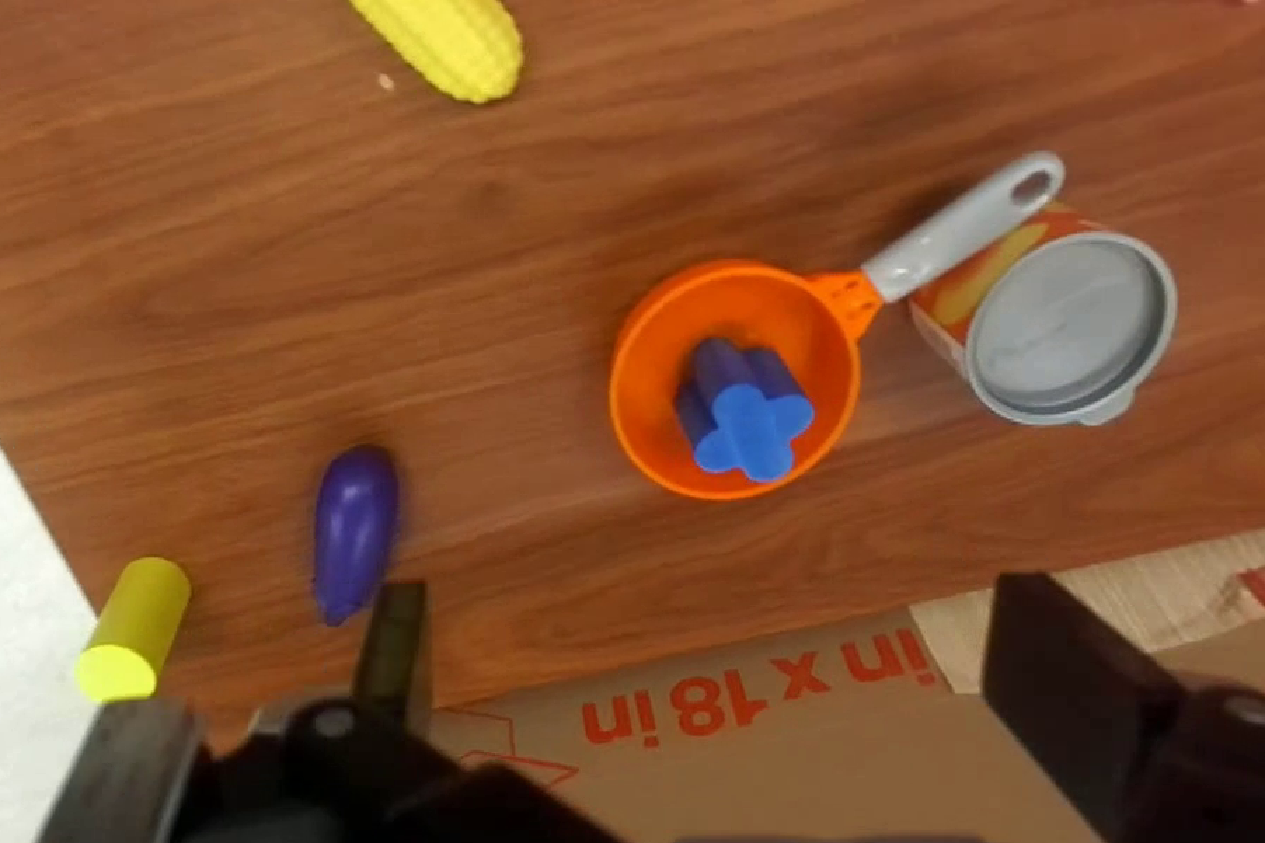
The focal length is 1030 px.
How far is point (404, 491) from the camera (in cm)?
43.8
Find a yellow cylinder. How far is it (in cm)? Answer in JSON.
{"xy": [136, 623], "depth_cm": 42.3}
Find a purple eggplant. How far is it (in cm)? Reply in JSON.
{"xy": [356, 528], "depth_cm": 41.2}
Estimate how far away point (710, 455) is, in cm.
38.7
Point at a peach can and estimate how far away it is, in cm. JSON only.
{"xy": [1070, 326], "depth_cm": 33.9}
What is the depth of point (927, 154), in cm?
37.2
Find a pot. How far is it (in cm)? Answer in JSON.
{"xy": [645, 380], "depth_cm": 40.8}
